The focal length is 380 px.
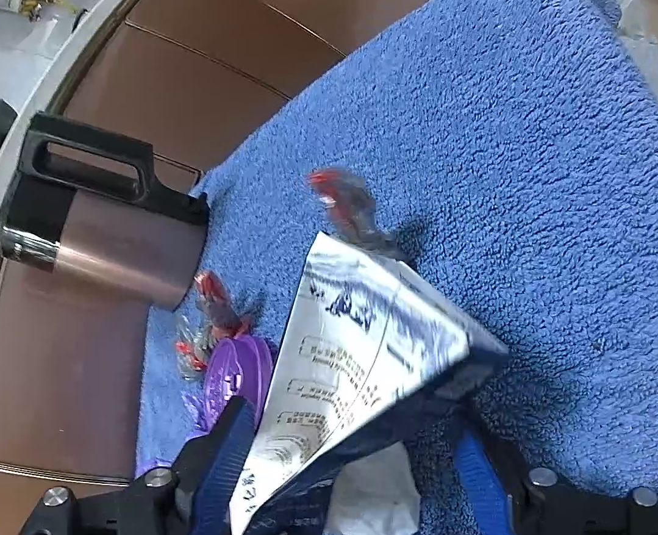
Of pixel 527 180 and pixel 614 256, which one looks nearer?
pixel 614 256

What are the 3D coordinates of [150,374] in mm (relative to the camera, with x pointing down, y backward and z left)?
(139, -452, 243)

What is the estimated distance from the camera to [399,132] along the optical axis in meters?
0.202

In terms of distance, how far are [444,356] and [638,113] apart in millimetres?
123

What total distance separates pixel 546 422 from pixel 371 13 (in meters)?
1.093

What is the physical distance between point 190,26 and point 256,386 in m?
0.863

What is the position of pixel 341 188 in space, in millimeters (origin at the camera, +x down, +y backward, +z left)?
(-34, -158, -5)

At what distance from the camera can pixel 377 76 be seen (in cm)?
23.9

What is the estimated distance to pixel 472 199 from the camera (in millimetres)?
150

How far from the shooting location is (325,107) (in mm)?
280

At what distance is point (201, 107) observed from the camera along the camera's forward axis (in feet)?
2.319

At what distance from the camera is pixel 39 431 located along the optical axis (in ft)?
1.316

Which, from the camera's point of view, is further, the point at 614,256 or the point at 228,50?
the point at 228,50

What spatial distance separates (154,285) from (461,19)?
391mm

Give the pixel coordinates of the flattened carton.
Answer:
(357, 365)

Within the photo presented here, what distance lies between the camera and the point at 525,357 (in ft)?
0.369

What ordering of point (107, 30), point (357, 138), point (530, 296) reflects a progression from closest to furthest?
point (530, 296)
point (357, 138)
point (107, 30)

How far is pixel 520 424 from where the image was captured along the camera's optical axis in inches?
4.16
